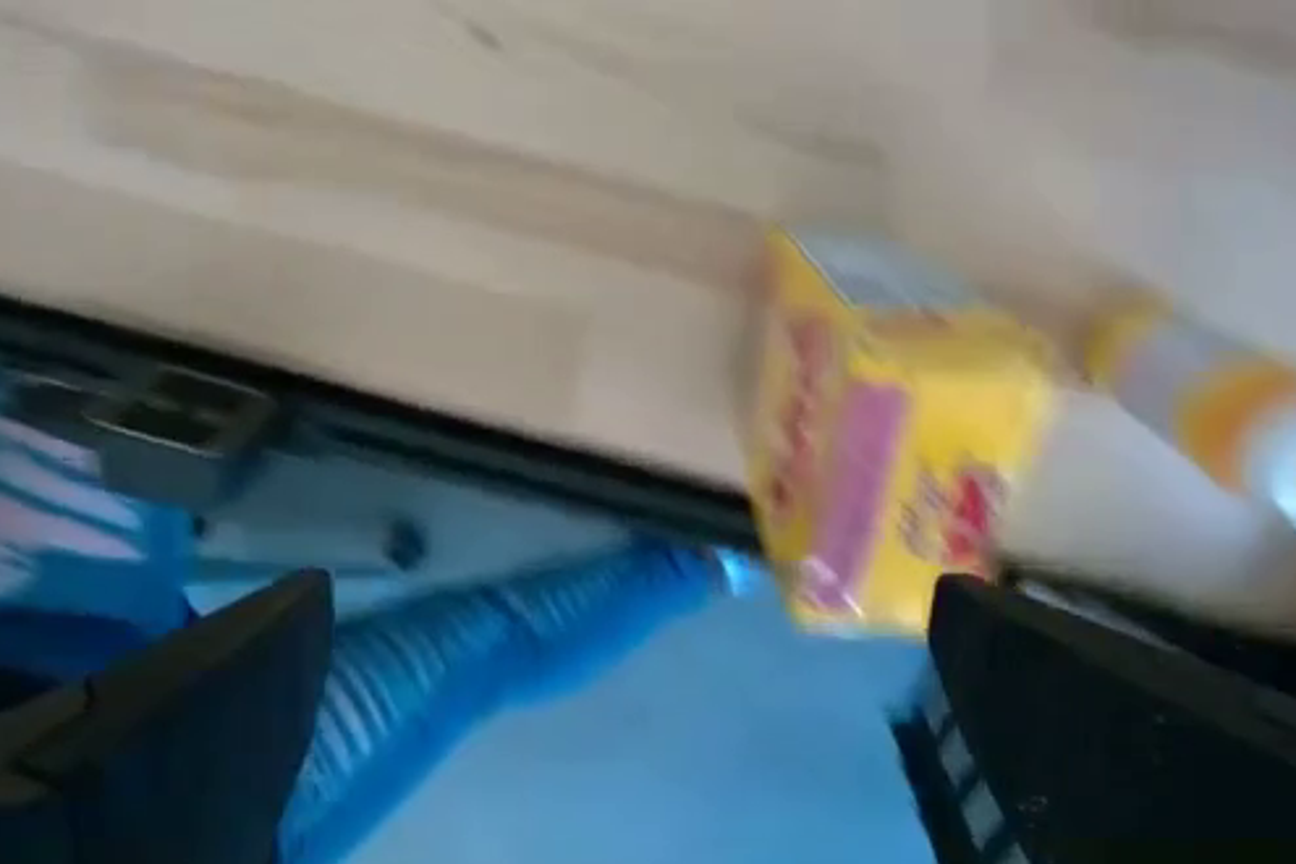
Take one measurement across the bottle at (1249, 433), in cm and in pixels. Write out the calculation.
True span ≈ 3.4 cm
Opposite edges: (1222, 482), (1290, 364)
Span in the image = √((1290 − 1222)² + (482 − 364)²) = 136 px
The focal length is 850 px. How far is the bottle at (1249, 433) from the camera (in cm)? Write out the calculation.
Depth = focal length × true span ÷ span in the image = 850 × 3.4 ÷ 136 = 21.2 cm
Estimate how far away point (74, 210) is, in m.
0.294
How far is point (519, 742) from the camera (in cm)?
133.5
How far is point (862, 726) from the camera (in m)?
1.255
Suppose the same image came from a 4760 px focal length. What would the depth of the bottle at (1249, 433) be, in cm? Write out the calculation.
Depth = focal length × true span ÷ span in the image = 4760 × 3.4 ÷ 136 = 119.0 cm
